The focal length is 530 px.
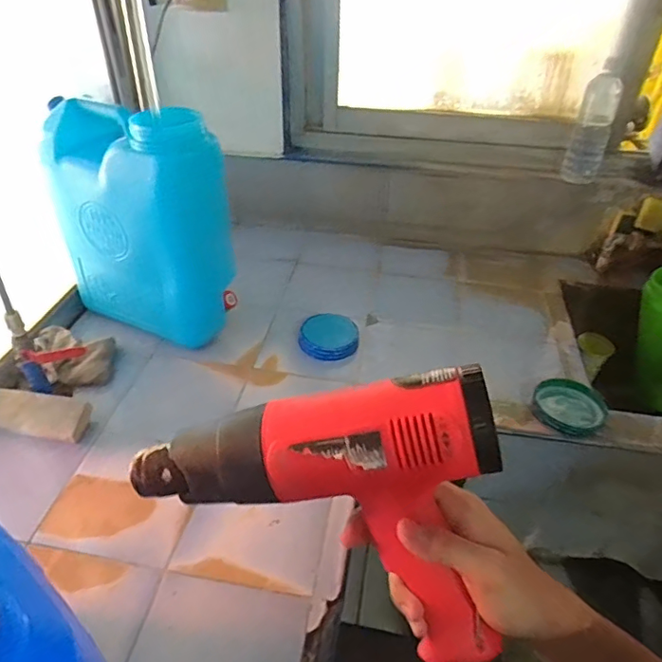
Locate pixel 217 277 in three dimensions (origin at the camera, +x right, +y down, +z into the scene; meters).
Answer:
(-0.211, -0.100, 0.991)

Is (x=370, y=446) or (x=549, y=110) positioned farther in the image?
(x=549, y=110)

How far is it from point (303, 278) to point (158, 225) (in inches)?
17.04

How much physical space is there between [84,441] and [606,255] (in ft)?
4.160

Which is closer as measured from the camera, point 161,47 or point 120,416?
point 120,416

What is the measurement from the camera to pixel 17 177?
37.30 inches

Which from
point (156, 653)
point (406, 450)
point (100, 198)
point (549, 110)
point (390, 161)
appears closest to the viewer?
point (406, 450)

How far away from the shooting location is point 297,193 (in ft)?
4.589

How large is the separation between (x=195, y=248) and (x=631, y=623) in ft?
5.248

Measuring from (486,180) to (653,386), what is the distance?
0.659m

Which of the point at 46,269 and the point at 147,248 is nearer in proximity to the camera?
the point at 147,248

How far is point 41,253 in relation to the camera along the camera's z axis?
1017mm

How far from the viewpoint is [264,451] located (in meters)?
0.340

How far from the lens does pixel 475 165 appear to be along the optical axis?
1379 millimetres

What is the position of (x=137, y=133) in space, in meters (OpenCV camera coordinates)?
(-0.300, -0.307, 0.828)

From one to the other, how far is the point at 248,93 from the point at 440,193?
56.4 centimetres

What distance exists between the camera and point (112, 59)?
1147 mm

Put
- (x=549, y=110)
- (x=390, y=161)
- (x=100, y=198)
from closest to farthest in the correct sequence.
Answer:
(x=100, y=198), (x=549, y=110), (x=390, y=161)

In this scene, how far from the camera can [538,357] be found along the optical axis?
1.090 metres

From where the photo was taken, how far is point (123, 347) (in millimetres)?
1036

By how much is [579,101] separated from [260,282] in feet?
2.754

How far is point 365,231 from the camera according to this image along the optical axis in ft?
4.893

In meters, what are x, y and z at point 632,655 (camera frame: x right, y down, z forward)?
(0.196, 0.211, 0.347)
